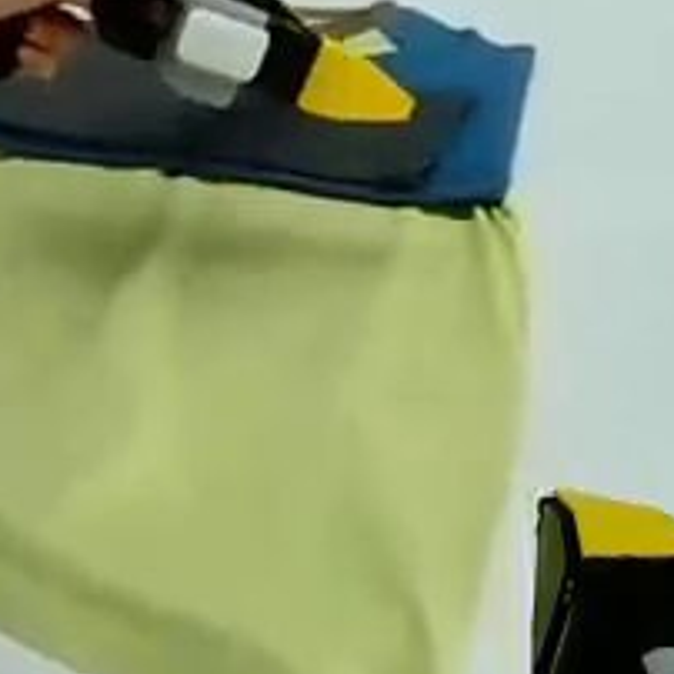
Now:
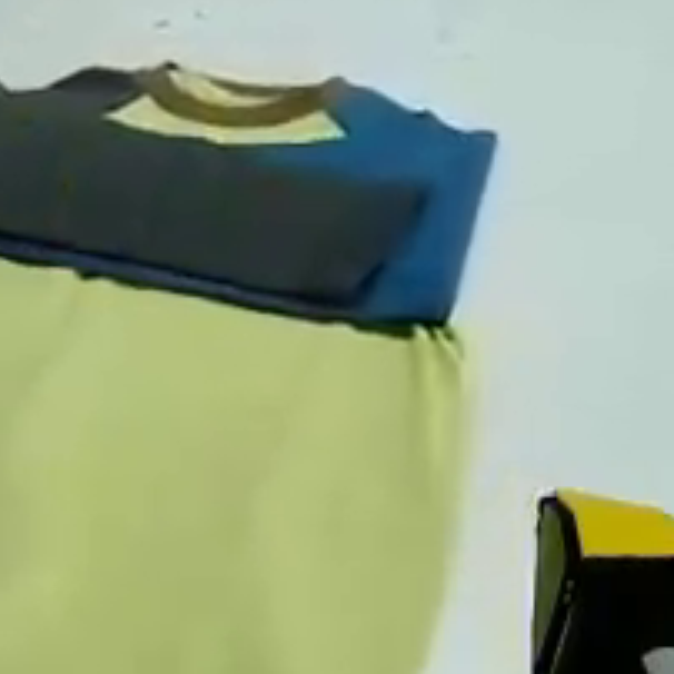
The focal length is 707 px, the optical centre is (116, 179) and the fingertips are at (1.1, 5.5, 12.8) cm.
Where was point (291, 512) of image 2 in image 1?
[376, 369]
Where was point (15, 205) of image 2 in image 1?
[98, 113]
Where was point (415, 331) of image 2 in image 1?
[475, 212]
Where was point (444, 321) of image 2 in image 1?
[500, 202]
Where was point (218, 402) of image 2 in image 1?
[302, 275]
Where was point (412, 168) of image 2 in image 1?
[460, 77]
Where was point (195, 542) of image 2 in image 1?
[289, 398]
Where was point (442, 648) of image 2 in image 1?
[517, 497]
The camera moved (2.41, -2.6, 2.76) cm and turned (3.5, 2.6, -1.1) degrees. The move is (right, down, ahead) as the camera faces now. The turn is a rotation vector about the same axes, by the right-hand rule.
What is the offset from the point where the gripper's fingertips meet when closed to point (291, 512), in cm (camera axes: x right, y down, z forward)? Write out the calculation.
In image 1: (376, 369)
Lens distortion: too large to triangulate
Depth ≈ 20.9 cm
Right of the camera ≈ 5.8 cm
Down from the camera ≈ 11.0 cm
Offset = (right, down, depth) - fingertips = (5.8, 11.0, 20.9) - (1.1, 5.5, 12.8) = (4.7, 5.5, 8.1) cm
Between the fingers? no
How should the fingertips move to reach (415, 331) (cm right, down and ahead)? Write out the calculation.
In image 1: (475, 212)
Lens distortion: too large to triangulate
Depth ≈ 26.1 cm
Right of the camera ≈ 12.0 cm
Down from the camera ≈ 6.1 cm
Offset = (right, down, depth) - fingertips = (12.0, 6.1, 26.1) - (1.1, 5.5, 12.8) = (10.9, 0.6, 13.3) cm
Between the fingers? no
